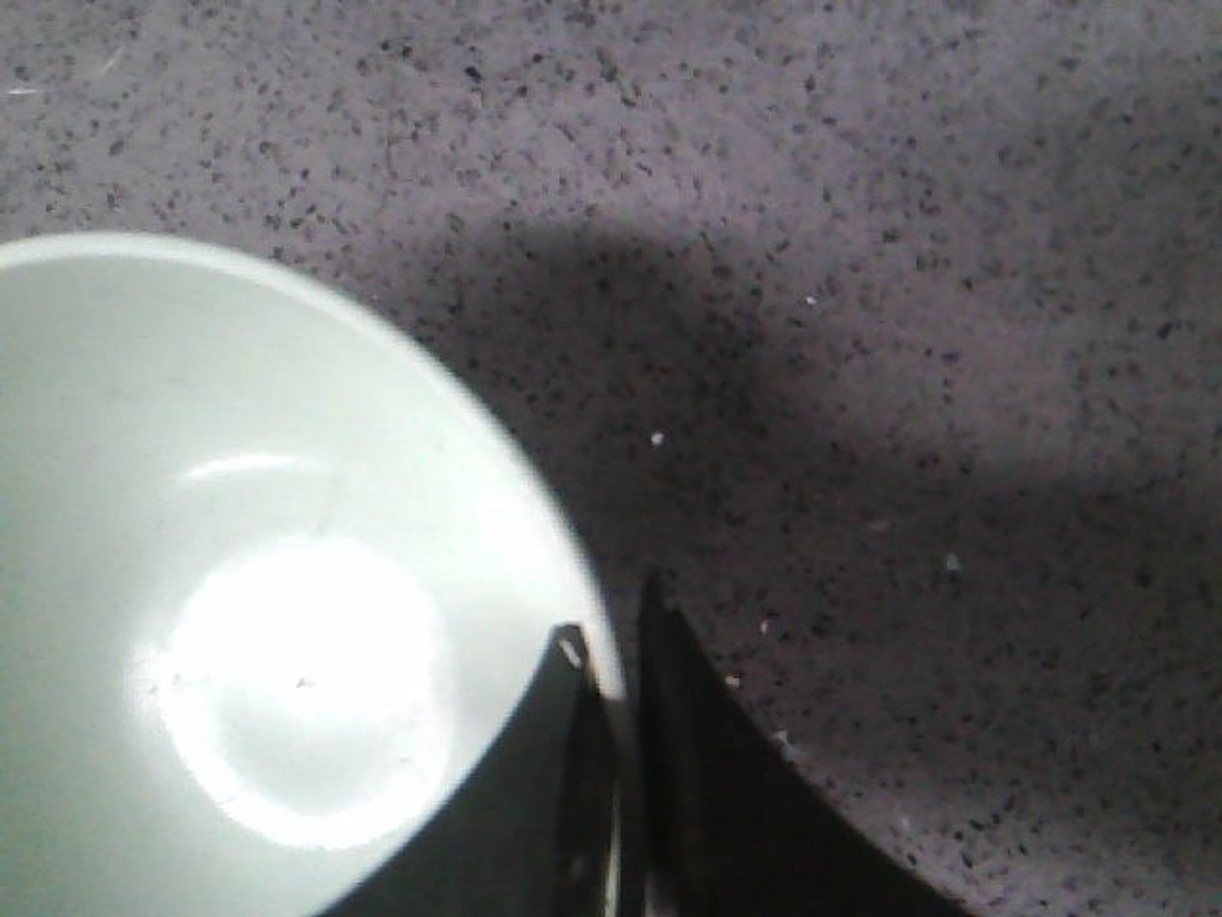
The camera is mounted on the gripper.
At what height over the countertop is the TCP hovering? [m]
0.063m.
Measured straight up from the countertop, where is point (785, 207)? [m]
0.000m.
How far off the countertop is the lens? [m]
0.176m.
